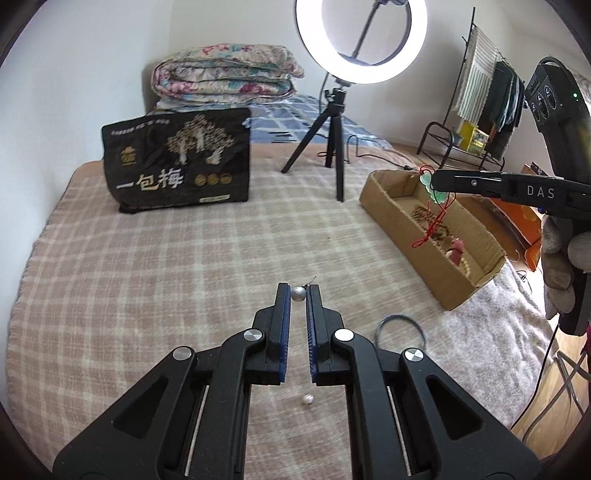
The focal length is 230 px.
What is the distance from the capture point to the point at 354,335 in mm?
78

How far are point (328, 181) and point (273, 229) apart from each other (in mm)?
195

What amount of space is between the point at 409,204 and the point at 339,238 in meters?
0.212

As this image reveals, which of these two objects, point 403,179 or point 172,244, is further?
point 403,179

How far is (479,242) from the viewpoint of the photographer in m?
0.326

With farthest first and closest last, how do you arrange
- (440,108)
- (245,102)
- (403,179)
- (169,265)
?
(440,108) > (245,102) > (403,179) > (169,265)

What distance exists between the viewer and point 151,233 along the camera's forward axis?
280 mm

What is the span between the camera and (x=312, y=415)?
0.513ft

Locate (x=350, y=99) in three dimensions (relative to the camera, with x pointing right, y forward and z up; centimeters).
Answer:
(44.8, 159.6, 109.4)

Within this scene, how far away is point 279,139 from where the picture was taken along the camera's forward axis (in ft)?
2.110

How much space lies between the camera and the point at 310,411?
15.9 centimetres

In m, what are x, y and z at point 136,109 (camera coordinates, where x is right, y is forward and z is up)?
(-0.694, 0.699, 0.539)

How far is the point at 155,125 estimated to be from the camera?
0.250m

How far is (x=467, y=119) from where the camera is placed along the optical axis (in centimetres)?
147.1

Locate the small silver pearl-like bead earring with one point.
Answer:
(297,294)

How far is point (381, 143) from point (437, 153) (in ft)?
5.923

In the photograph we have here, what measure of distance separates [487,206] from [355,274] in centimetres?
180.5

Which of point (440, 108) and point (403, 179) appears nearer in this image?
point (403, 179)
